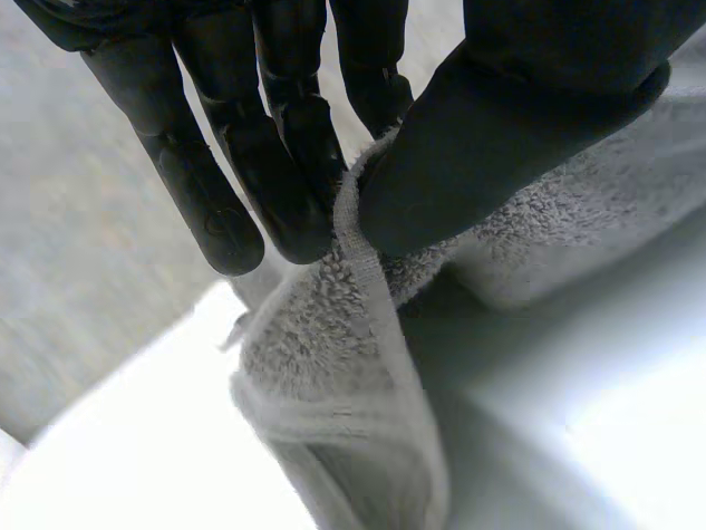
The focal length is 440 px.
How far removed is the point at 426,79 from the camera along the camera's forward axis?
0.684 m

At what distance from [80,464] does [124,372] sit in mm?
177

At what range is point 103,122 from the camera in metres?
0.533

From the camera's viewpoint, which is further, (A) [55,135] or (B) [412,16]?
(B) [412,16]

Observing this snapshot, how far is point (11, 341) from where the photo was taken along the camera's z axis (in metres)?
0.538

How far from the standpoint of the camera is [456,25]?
68.6 centimetres

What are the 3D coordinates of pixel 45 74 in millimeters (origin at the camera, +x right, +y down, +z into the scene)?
(-357, -221, 503)

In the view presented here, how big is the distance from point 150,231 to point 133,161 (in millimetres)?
91

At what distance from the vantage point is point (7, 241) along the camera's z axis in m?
0.518

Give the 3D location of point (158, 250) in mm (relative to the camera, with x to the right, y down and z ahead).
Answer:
(-260, -19, 583)

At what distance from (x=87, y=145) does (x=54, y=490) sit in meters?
0.383

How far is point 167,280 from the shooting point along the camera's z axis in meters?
0.594

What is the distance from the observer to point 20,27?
488 mm

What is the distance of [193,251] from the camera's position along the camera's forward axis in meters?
0.599

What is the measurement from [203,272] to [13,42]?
0.334 metres

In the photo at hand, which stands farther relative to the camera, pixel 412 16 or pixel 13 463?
pixel 412 16

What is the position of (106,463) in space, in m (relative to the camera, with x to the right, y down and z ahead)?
(-0.230, 0.185, 0.403)

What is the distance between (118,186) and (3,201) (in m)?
0.123

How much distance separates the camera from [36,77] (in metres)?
0.501

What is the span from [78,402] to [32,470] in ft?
0.335
